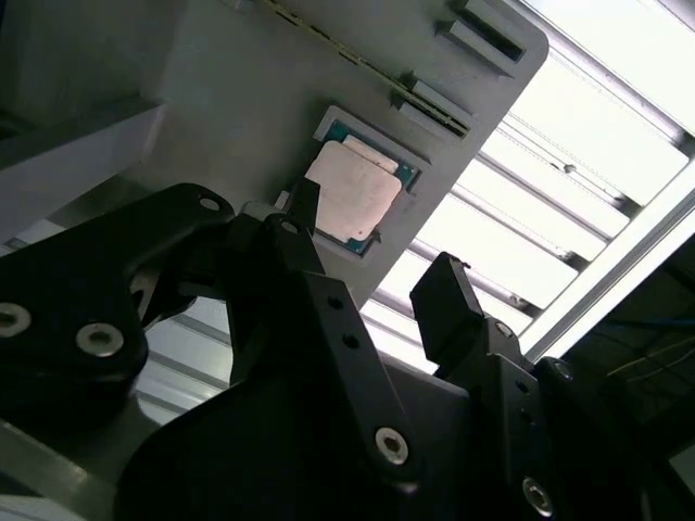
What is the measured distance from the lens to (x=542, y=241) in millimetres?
246

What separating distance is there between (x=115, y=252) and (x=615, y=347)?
151.0 centimetres

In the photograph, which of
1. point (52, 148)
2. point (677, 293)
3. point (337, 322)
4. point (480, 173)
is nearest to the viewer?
point (337, 322)

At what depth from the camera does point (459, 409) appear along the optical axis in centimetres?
8.7

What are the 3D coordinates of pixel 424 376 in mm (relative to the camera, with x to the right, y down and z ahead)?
(17, 25, 91)

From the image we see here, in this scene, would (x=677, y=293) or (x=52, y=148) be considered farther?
(x=677, y=293)

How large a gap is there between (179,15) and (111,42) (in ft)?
0.113

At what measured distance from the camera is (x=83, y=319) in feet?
0.207

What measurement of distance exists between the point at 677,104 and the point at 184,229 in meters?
0.242

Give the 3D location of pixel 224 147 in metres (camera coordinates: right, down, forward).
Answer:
(-0.061, -0.056, 0.214)

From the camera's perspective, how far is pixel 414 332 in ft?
0.909

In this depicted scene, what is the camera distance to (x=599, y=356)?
1.307 meters

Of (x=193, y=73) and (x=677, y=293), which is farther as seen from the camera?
(x=677, y=293)

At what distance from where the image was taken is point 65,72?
0.198 meters

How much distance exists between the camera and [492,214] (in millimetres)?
238

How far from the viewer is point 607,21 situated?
19.3 cm

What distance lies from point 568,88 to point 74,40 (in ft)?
0.760

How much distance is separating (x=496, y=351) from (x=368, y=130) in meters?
0.126

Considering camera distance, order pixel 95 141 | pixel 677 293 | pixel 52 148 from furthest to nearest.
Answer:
pixel 677 293, pixel 95 141, pixel 52 148

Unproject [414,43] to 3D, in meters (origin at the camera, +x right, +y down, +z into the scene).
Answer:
(0.031, -0.096, 0.192)

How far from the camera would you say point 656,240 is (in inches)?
9.56

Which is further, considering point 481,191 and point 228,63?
point 481,191

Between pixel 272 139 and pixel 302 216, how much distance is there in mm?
102
